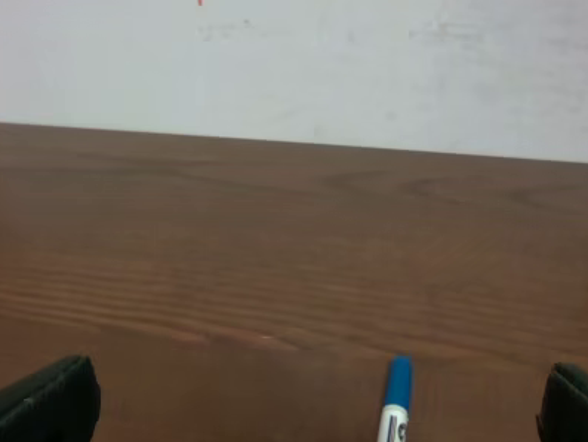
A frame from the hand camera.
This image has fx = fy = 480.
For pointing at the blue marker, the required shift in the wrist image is down.
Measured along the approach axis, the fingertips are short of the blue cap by 16.2 centimeters.
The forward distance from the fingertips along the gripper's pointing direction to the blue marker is 12.1 centimeters.
